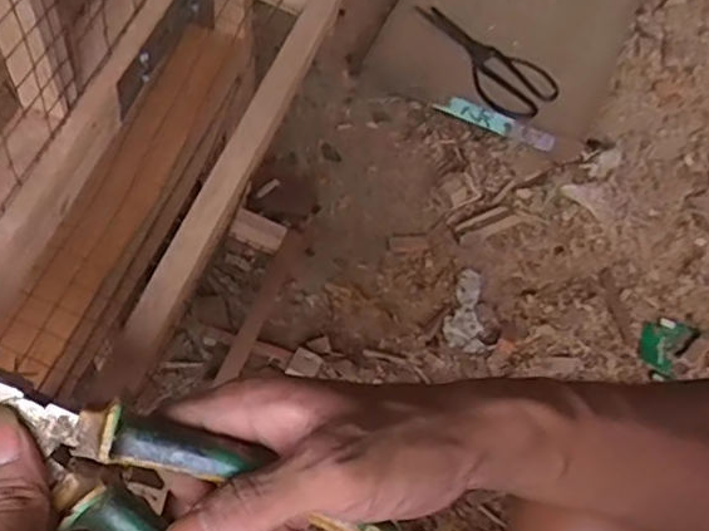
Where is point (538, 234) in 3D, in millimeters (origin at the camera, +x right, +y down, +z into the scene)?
(208, -34, 886)

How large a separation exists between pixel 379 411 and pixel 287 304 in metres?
0.56

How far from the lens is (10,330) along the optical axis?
0.35 metres

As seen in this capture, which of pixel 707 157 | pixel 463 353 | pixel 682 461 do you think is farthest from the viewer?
pixel 707 157

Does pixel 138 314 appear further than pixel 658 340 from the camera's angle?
No

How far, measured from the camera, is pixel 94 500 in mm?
240

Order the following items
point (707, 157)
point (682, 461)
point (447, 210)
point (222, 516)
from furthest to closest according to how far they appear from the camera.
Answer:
point (707, 157) → point (447, 210) → point (682, 461) → point (222, 516)

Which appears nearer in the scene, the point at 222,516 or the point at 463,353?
the point at 222,516

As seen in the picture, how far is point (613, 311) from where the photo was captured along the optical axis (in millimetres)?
850

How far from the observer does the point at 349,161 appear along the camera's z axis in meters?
0.91

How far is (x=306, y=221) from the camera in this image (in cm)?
85.5

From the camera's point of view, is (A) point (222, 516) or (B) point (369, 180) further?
(B) point (369, 180)

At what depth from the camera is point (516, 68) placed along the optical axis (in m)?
0.94

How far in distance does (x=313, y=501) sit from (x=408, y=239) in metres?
0.64

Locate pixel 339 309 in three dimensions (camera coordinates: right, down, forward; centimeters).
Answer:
(-2.0, 5.1, 81.8)

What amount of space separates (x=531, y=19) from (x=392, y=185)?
287 millimetres

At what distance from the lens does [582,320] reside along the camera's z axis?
839 mm

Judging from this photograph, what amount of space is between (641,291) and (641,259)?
0.04 metres

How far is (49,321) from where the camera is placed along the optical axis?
35.4cm

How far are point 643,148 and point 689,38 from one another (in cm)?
22.5

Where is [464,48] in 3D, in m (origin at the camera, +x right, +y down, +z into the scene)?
(0.129, -0.263, 0.939)

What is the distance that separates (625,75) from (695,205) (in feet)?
0.67

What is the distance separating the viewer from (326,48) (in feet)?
3.23
